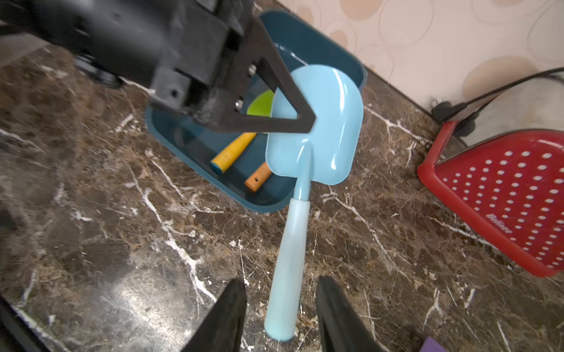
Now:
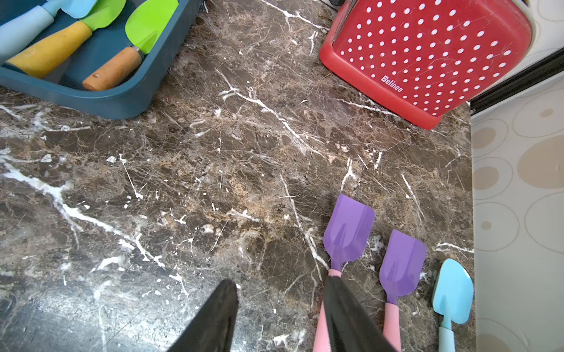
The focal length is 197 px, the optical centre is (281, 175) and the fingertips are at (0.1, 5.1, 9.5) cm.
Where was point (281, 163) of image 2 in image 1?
[366, 278]
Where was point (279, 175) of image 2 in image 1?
[363, 291]
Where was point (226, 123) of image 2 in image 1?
[322, 225]
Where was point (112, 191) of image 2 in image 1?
[228, 273]
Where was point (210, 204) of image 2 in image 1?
[299, 306]
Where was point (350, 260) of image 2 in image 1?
out of view
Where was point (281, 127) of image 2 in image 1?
[370, 239]
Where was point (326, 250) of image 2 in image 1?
out of view
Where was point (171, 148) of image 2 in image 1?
[276, 242]
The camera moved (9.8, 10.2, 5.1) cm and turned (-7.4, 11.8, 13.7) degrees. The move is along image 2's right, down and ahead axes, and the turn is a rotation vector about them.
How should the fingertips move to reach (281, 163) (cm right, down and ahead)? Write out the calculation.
In image 1: (366, 278)
Lens distortion: small, but non-square pixels can throw off triangulation
Depth ≈ 31.4 cm
Right of the camera ≈ 0.0 cm
Down from the camera ≈ -1.7 cm
Offset = (right, down, depth) - fingertips = (0.0, -1.7, 31.4) - (0.1, 5.1, 9.5) = (-0.1, -6.8, 21.9) cm
Is that point where the fingertips would close? no
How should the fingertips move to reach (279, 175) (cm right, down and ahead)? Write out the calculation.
In image 1: (363, 291)
Lens distortion: small, but non-square pixels can throw off triangulation
Depth ≈ 30.8 cm
Right of the camera = (x - centre x) × depth / focal length = (279 - 281) × 30.8 / 197 = -0.3 cm
Down from the camera = (y - centre y) × depth / focal length = (175 - 175) × 30.8 / 197 = 0.0 cm
Offset = (right, down, depth) - fingertips = (-0.3, 0.0, 30.8) - (0.1, 5.1, 9.5) = (-0.4, -5.1, 21.3) cm
Is that point where the fingertips would close? no
